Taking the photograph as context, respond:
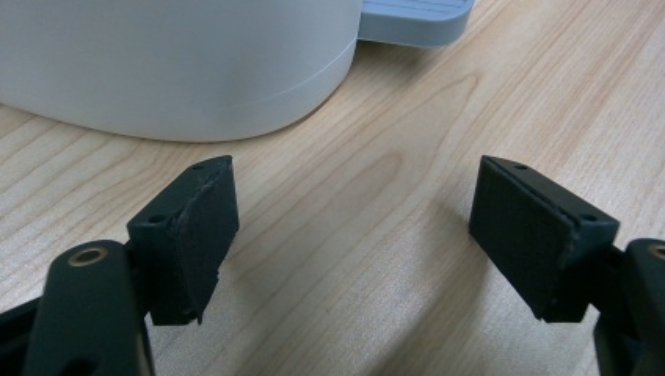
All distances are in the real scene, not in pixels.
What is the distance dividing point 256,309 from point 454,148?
8.2 centimetres

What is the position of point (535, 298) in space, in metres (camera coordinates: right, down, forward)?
(0.040, 0.022, 0.065)

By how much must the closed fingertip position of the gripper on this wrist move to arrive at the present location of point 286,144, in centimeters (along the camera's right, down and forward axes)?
(-2.6, -2.1, 0.4)

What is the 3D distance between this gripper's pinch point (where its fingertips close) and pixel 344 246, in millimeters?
17

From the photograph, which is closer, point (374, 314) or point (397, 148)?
point (374, 314)

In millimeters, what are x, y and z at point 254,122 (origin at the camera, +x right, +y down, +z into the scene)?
(-24, -20, 107)

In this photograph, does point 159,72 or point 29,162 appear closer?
point 159,72

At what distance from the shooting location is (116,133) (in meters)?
0.117

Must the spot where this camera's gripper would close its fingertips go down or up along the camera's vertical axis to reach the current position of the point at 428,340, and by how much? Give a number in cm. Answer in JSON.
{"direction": "down", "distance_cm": 3.5}

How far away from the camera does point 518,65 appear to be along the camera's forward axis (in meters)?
0.134

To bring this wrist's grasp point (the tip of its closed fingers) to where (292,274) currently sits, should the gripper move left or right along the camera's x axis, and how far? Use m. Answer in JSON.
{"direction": "left", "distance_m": 0.022}

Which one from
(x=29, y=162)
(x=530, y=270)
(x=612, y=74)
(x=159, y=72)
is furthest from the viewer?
(x=612, y=74)

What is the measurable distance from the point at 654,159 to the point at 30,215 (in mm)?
206

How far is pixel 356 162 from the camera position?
114mm

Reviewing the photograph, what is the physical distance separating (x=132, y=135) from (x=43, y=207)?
35 millimetres

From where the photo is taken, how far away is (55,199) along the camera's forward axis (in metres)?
0.107

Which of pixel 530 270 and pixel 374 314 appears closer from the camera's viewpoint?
pixel 530 270

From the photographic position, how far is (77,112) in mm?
105

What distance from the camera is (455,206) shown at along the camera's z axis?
10.8 cm

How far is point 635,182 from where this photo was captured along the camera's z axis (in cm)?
11.2

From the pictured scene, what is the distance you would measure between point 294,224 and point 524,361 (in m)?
0.073

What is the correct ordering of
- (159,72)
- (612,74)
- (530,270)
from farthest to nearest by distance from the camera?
(612,74)
(159,72)
(530,270)

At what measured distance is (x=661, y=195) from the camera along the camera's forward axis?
0.361ft

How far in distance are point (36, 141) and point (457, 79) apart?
0.152 m

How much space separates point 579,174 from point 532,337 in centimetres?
5.8

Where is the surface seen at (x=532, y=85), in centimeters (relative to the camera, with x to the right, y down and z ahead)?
(7.7, -3.9, 12.9)

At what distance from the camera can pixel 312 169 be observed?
0.112m
